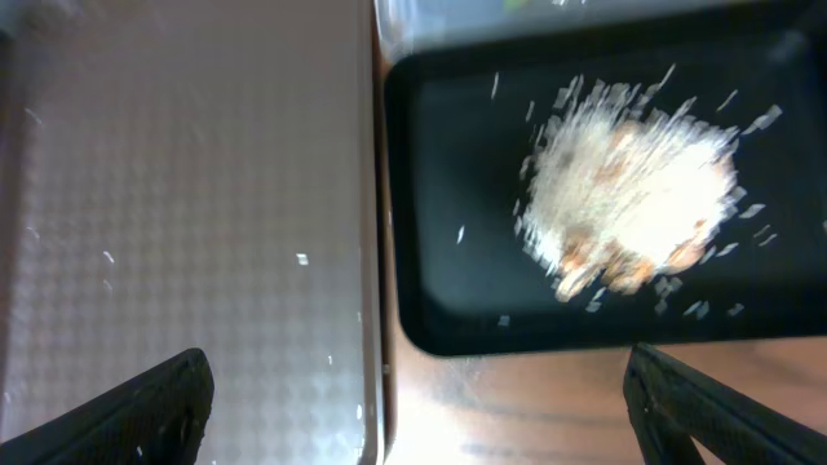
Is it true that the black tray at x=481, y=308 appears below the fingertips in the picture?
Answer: No.
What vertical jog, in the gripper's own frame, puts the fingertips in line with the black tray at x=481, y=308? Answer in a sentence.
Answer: The up/down move of the end effector in its own frame that lines it up with the black tray at x=481, y=308 is 8.3 cm down.
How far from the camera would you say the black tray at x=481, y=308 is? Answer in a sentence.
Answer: The camera sees the black tray at a depth of 26.5 cm.
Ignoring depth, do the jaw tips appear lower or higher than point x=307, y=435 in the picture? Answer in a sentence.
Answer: The jaw tips are higher in the picture.
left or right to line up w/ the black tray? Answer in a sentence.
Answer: Compared with the jaws, the black tray is off to the right.
